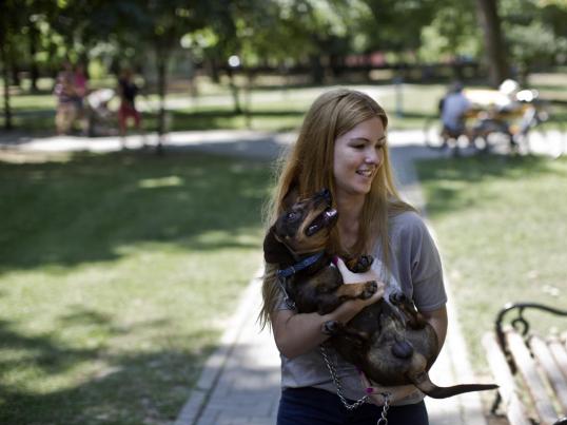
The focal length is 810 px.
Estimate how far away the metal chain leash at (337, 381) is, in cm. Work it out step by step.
Edges: (319, 350), (370, 394)
True size: about 22.1 cm
Apparent size = sqrt((370 - 319)^2 + (394 - 350)^2) = 67 px
Depth = focal length * true size / apparent size = 810 * 22.1 / 67 = 267.2 cm
